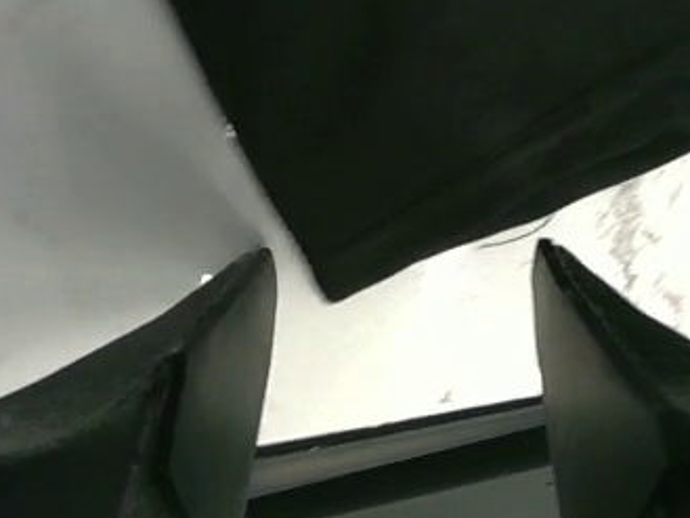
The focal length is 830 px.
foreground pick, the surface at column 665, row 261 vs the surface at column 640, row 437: The surface at column 640, row 437
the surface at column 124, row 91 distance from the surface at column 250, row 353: 1.8 inches
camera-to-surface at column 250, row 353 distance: 5.3 inches
